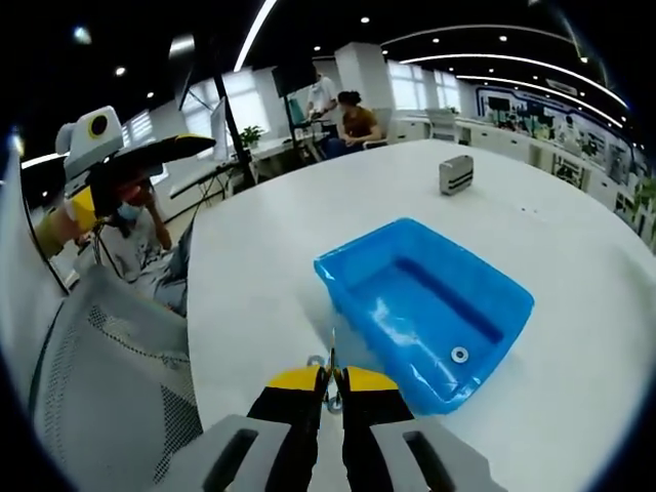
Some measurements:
The distance between the lens and pixel column 280, row 126 is 3.42 meters.
The range from the camera to the container @ column 426, row 291 is 0.21 meters.
The depth of pixel column 305, row 272 is 0.27 meters.
From where the picture was taken, pixel column 440, row 104 is about 4.06 meters away.
